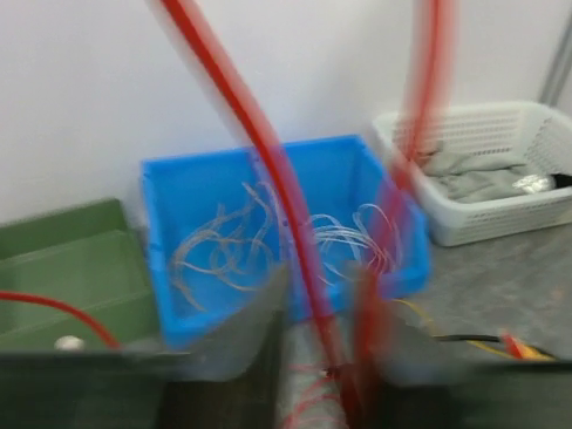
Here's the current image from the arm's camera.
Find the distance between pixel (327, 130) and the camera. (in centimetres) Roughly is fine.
It's roughly 73 cm from the lens.

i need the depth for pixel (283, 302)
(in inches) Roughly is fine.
Its depth is about 5 in.

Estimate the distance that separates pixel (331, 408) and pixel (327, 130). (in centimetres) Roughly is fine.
It comes to 43 cm.

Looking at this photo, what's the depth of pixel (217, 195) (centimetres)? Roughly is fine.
Approximately 65 cm.

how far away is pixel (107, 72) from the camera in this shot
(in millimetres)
It's roughly 566 mm from the lens.

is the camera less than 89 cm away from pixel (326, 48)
yes

